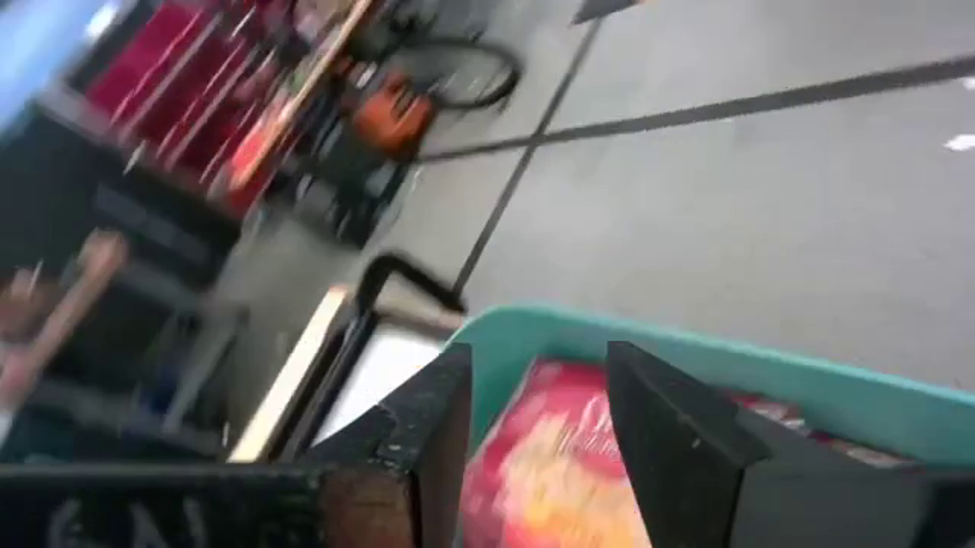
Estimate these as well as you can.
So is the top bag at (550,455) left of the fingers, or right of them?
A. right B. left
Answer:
A
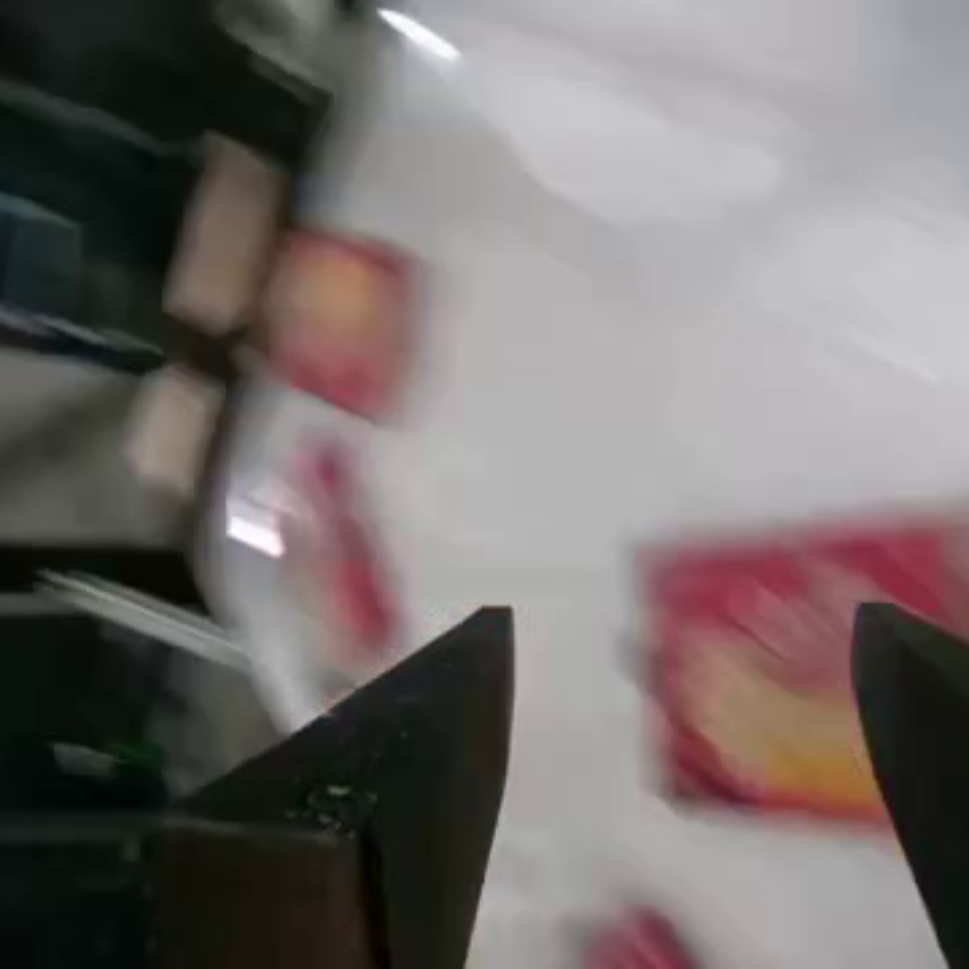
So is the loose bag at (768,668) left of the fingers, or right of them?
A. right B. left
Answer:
A
